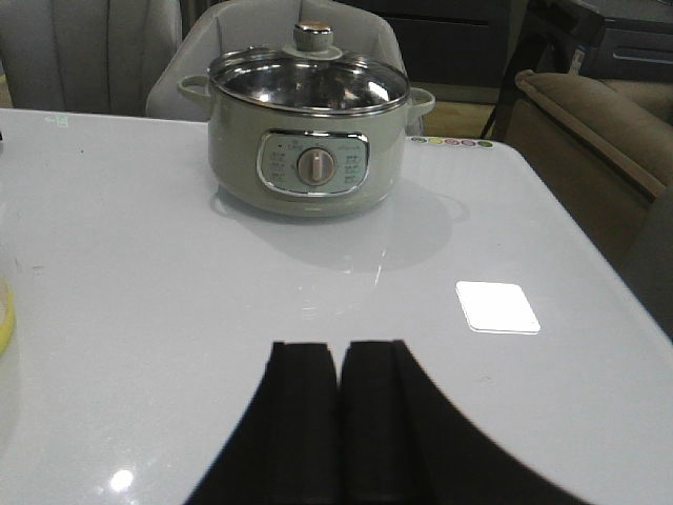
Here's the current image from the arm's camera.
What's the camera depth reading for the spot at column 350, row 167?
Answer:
56.0 cm
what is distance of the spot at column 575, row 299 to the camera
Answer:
54.4 cm
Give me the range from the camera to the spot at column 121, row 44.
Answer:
136.8 cm
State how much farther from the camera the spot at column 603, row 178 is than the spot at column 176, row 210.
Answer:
61.7 cm
